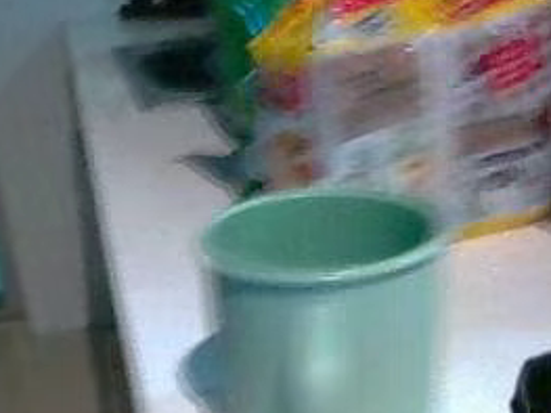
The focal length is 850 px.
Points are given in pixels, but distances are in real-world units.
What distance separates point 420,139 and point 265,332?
200mm

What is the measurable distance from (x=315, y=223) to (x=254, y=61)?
17.3cm

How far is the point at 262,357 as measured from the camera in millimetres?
259

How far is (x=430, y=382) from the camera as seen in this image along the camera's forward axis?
27.6cm

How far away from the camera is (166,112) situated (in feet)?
2.665

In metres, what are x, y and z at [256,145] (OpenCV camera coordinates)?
(-0.012, -0.034, 0.491)

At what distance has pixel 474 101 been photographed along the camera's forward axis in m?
0.432

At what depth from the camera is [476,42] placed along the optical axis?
0.425 metres

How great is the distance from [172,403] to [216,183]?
0.934 feet

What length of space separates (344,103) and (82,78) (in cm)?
68.1

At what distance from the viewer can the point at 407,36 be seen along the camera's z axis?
0.419 meters

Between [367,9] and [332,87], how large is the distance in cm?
5.0

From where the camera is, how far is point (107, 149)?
718 mm

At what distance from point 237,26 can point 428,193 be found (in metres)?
0.148

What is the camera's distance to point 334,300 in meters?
0.248

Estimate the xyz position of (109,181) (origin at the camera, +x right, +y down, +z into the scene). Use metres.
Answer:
(-0.124, -0.019, 0.632)

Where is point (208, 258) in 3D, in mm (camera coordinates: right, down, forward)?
(-21, 16, 266)

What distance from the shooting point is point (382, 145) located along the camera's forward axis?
16.77 inches
